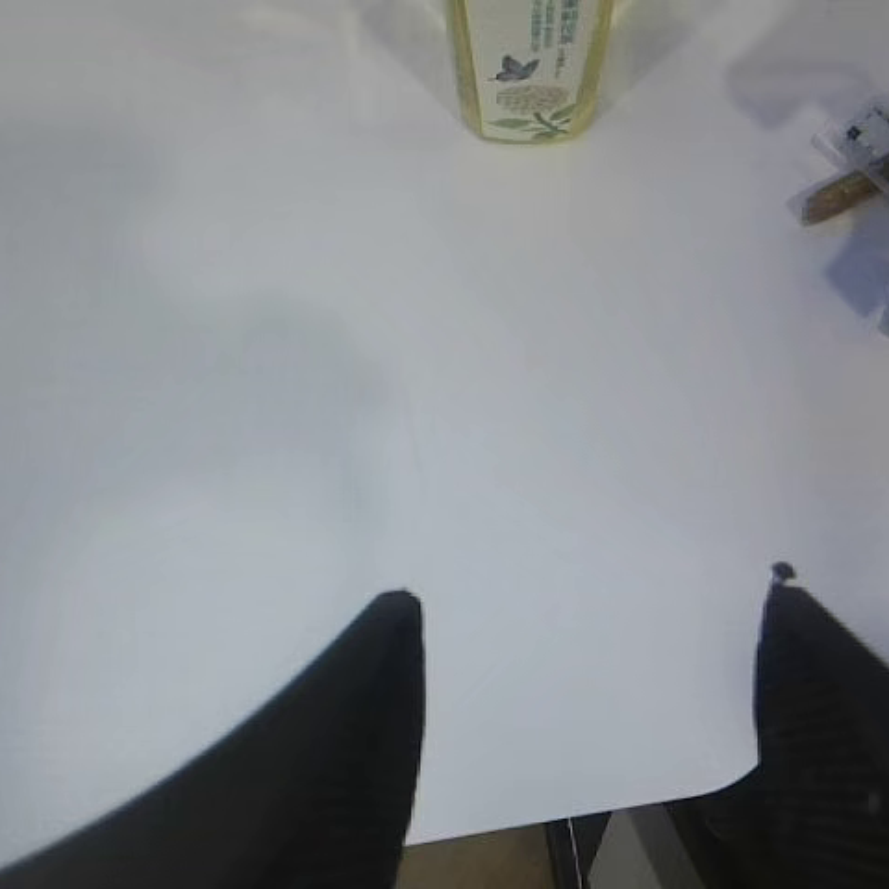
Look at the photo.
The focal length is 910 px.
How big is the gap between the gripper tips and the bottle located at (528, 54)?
10.3 inches.
